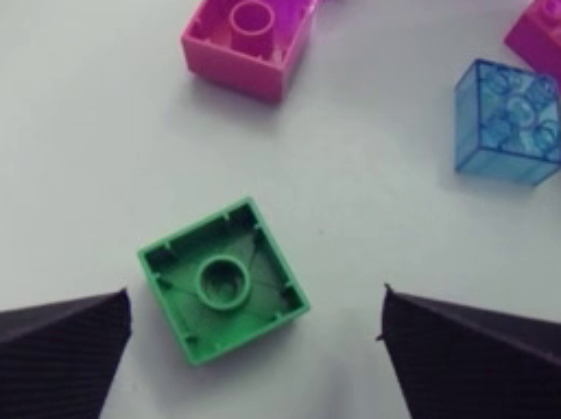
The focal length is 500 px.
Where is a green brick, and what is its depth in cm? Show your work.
Pixel: (228, 295)
Opposite edges: (195, 226), (251, 339)
Size in the image = sqrt((251 - 195)^2 + (339 - 226)^2) = 126 px
Actual size: about 3.2 cm
Depth = focal length * actual size / size in the image = 500 * 3.2 / 126 = 12.7 cm
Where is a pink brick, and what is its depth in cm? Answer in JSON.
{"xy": [559, 36], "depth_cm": 14.4}
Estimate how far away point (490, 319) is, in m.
0.071
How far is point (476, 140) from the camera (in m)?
0.132
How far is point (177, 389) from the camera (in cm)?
12.7
